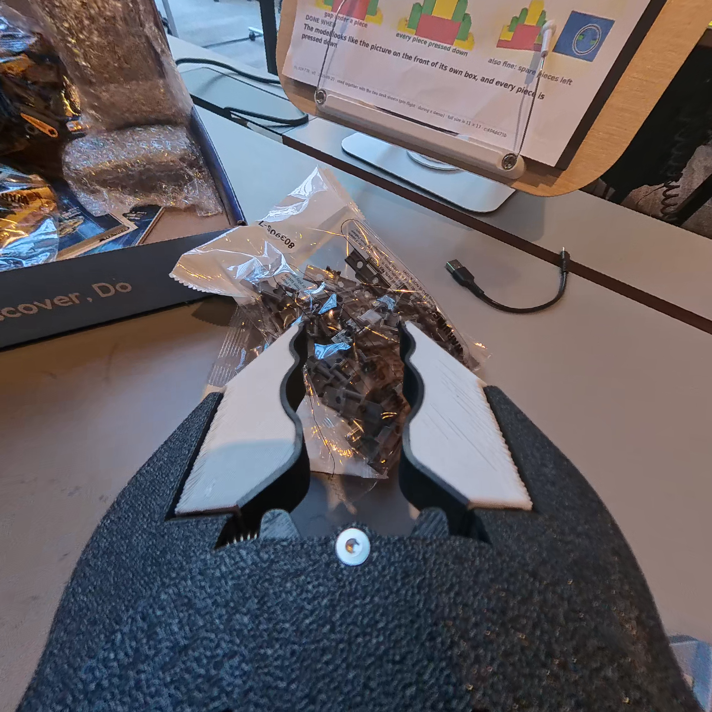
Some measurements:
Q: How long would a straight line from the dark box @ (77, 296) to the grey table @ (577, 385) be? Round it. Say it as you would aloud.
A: Thirty-six centimetres.
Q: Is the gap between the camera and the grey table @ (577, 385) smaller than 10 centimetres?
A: No.
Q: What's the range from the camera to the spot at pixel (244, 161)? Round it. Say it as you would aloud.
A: Thirty-six centimetres.
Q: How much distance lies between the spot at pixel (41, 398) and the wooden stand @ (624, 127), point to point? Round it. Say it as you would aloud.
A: Forty-six centimetres.
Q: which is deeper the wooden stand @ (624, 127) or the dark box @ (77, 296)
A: The wooden stand.
